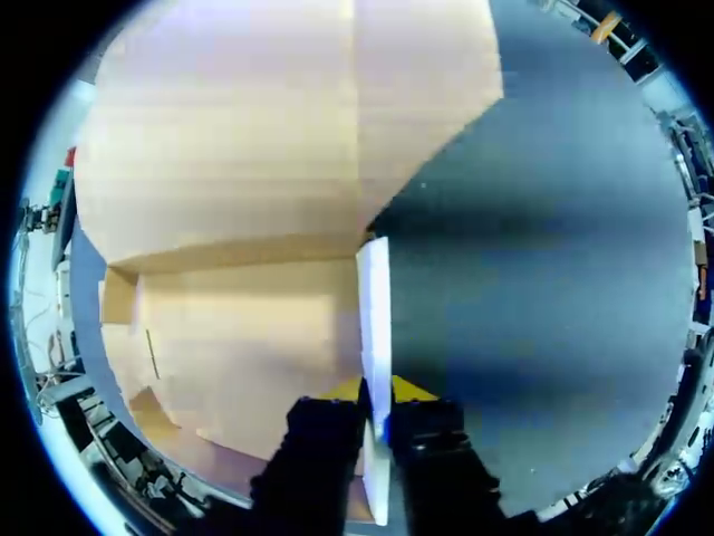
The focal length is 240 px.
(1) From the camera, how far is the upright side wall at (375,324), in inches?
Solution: around 3.0 in
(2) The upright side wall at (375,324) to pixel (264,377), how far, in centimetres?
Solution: around 8.5 cm
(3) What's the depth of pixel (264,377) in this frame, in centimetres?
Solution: around 11.8 cm
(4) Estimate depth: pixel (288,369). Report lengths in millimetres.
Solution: around 116 mm
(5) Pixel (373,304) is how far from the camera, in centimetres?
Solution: around 7.7 cm
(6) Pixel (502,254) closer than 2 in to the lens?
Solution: nope
